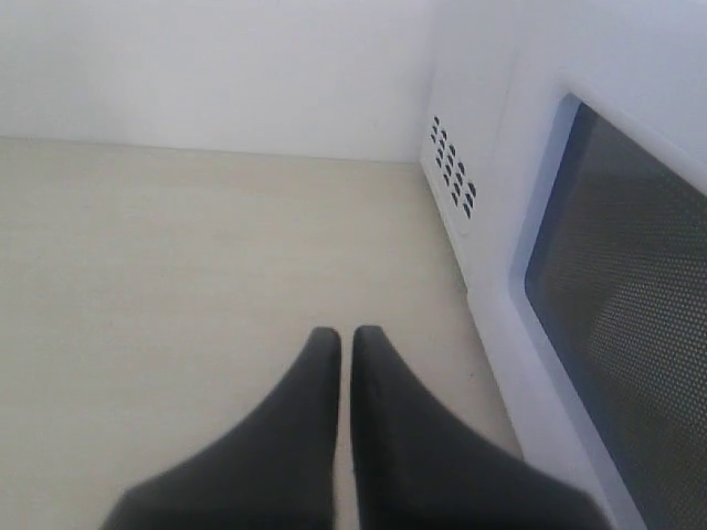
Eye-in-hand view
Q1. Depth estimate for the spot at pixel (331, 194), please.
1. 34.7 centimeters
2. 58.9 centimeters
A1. 2

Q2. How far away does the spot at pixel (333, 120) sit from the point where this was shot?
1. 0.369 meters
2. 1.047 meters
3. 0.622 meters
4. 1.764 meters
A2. 3

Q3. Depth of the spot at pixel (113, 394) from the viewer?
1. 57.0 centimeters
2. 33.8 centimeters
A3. 2

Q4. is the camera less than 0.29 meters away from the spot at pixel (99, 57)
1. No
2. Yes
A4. 1

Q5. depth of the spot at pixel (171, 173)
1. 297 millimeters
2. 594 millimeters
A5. 2

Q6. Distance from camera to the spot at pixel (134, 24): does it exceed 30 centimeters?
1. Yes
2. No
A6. 1

